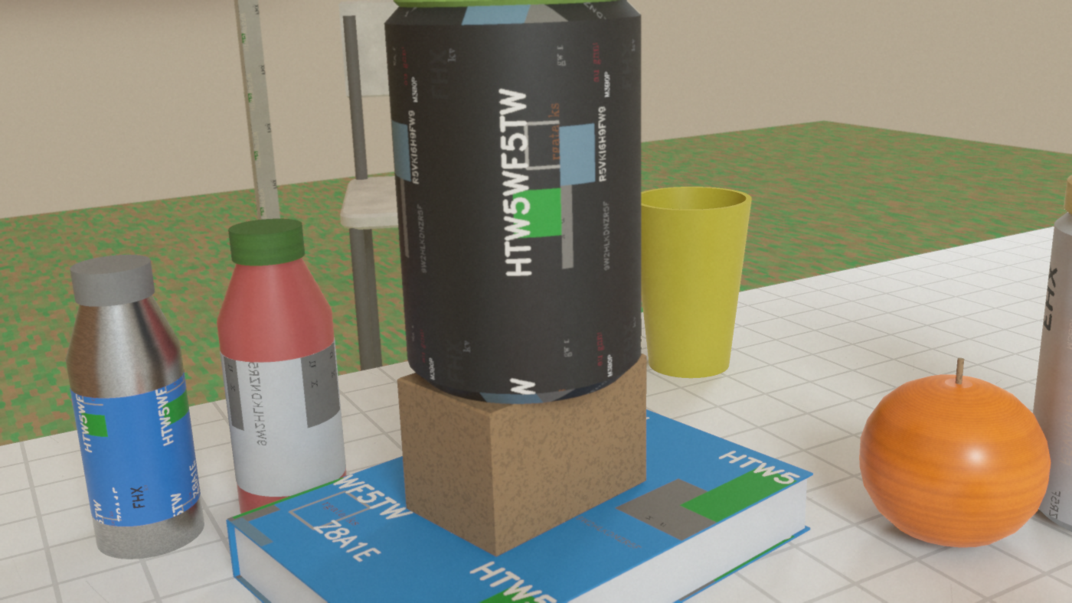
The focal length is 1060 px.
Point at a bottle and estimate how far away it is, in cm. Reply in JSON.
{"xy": [132, 412], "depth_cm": 41.8}
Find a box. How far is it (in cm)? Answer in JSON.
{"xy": [519, 457], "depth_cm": 37.5}
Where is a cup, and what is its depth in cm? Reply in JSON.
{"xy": [691, 276], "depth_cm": 58.7}
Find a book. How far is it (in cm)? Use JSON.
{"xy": [584, 558], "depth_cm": 37.5}
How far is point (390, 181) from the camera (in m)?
2.38
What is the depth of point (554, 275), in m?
0.35
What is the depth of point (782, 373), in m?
0.61
